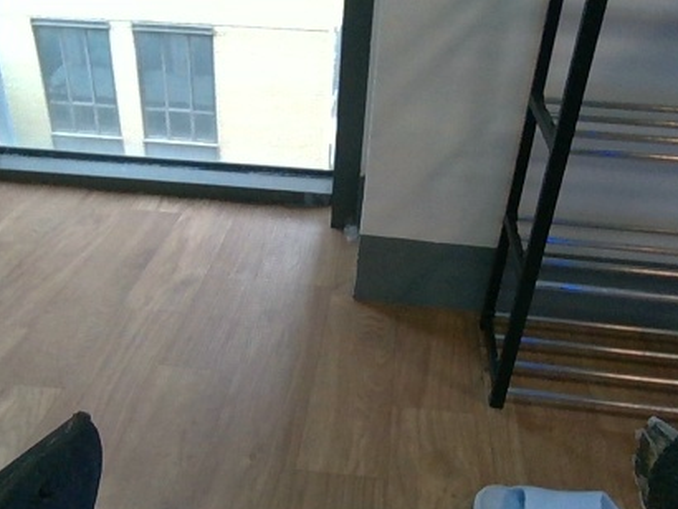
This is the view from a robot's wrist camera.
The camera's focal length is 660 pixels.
1. Range to the point at (136,156)?
The camera is separated from the point at (136,156) by 150.9 cm.
2. The point at (336,321) — depth?
The estimated depth of the point at (336,321) from the camera is 98.1 cm.
3. What's the 3D distance the point at (248,184) to the point at (308,427)?
Taking depth into account, the point at (248,184) and the point at (308,427) are 71.1 cm apart.
4. Give me the range from the camera to the point at (308,427).
From where the picture was taken, the point at (308,427) is about 78.8 cm away.
5. quick check: the point at (452,91) or the point at (248,184) closer to cam?
From the camera's viewpoint, the closer of the point at (452,91) and the point at (248,184) is the point at (452,91).
